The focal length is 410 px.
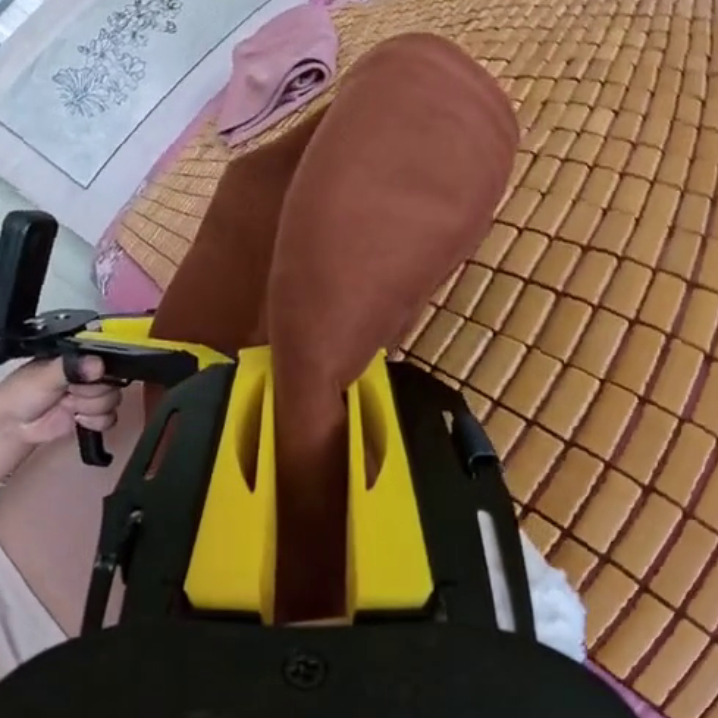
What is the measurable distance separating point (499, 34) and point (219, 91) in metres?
0.875

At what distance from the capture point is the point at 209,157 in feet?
2.323

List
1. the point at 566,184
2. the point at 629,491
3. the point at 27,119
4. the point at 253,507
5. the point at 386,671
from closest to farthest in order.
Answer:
the point at 386,671
the point at 253,507
the point at 629,491
the point at 566,184
the point at 27,119

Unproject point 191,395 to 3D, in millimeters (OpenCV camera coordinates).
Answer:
(-40, 9, 93)

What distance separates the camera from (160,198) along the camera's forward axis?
0.766m

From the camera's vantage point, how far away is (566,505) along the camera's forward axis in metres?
0.191

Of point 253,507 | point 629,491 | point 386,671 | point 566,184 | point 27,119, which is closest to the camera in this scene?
point 386,671

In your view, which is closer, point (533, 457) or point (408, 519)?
point (408, 519)

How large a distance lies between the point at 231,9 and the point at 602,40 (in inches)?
41.43

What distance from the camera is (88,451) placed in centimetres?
28.6

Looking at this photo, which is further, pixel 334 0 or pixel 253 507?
pixel 334 0

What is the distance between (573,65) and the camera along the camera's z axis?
1.074 ft

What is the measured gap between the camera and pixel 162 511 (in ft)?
0.220

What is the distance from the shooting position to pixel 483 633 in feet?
0.165

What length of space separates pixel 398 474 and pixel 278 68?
0.765 m

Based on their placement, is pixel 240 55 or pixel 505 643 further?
pixel 240 55

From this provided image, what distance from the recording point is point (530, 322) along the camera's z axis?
0.807 ft

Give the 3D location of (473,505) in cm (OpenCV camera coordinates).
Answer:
(2.2, 2.8, 7.5)

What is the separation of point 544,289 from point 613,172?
119mm

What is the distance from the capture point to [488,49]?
40.9 centimetres

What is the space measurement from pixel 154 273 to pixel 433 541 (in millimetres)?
645

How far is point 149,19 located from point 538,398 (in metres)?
1.248

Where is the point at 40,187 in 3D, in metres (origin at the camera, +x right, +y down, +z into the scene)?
(-0.818, -0.449, 0.799)
